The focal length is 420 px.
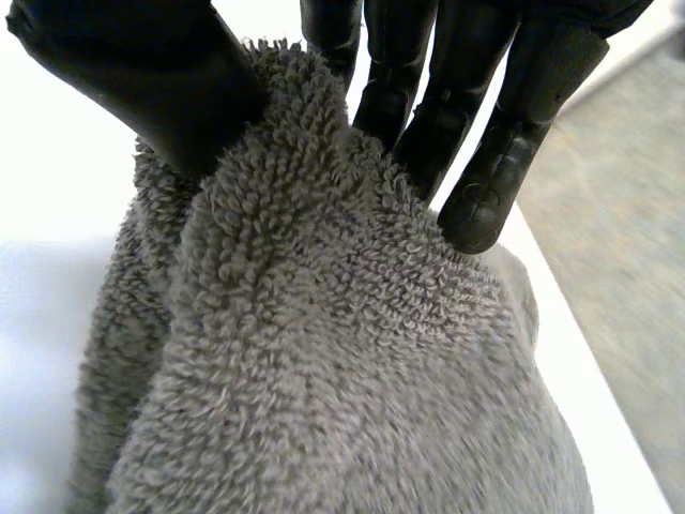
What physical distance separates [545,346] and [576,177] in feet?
1.283

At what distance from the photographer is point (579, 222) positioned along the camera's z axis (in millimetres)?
740

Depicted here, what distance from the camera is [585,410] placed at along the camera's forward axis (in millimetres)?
514

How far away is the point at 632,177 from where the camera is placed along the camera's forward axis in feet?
2.297

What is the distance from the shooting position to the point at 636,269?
65.0 centimetres

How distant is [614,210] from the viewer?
0.702 metres

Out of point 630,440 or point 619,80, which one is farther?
point 619,80

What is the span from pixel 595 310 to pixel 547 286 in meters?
0.081

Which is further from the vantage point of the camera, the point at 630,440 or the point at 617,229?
the point at 617,229

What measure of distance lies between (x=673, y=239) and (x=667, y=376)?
0.203 m

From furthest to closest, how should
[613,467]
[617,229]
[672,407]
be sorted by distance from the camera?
1. [617,229]
2. [672,407]
3. [613,467]

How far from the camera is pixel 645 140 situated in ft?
2.310

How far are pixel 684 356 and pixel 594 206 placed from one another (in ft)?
0.903

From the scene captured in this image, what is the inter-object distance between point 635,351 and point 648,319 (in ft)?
0.168

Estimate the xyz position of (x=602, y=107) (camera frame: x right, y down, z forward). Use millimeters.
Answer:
(492, -273, 781)

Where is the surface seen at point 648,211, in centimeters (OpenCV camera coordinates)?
(49.3, -6.7, 66.5)

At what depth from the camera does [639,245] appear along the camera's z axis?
0.658 metres

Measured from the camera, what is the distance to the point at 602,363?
2.096ft

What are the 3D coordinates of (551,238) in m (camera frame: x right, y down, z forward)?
(0.390, -0.028, 0.768)

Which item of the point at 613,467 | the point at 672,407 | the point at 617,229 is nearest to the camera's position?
the point at 613,467

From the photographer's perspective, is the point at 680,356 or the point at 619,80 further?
the point at 619,80

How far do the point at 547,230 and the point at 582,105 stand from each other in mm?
262

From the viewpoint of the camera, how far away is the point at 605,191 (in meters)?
0.725
